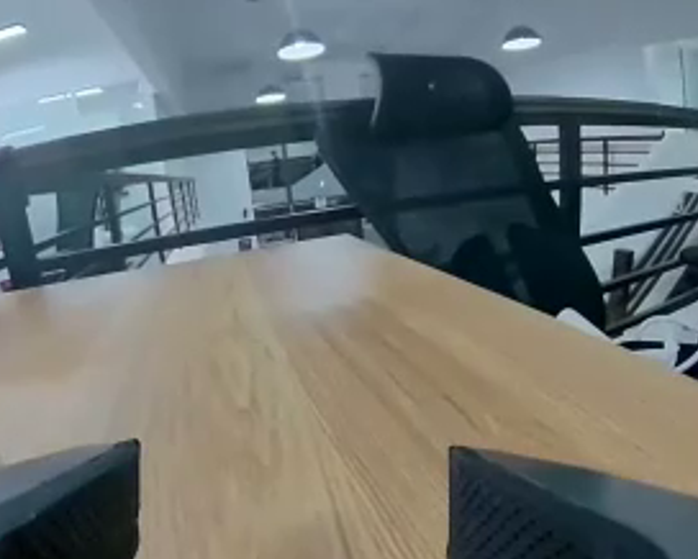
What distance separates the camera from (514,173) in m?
0.772

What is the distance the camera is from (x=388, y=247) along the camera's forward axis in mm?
611

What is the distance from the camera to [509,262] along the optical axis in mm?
672

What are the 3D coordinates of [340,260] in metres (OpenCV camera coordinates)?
(-0.012, -0.027, 0.552)

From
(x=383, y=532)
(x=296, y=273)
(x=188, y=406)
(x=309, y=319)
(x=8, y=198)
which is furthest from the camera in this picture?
(x=8, y=198)

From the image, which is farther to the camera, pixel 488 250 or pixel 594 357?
pixel 488 250

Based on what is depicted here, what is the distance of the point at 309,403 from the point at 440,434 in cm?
7.8

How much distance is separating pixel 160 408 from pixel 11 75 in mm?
5638

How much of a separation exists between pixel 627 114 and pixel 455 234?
893 millimetres

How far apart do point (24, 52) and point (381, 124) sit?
5.149m

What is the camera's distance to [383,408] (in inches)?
8.48

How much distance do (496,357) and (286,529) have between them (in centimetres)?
17.7

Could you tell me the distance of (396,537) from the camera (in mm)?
135

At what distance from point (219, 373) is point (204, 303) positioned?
17.3 cm

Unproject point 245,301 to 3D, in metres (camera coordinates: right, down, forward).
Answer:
(-0.114, 0.025, 0.414)

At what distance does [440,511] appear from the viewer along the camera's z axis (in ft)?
0.476

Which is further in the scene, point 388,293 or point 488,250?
point 488,250

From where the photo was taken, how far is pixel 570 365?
0.776ft

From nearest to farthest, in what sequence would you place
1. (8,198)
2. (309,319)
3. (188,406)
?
(188,406) → (309,319) → (8,198)

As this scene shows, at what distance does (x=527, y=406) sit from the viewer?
0.204 meters

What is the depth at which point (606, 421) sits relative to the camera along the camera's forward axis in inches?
7.16

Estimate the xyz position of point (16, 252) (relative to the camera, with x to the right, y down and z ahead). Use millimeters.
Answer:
(-705, -53, 647)

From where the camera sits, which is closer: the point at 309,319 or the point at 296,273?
the point at 309,319
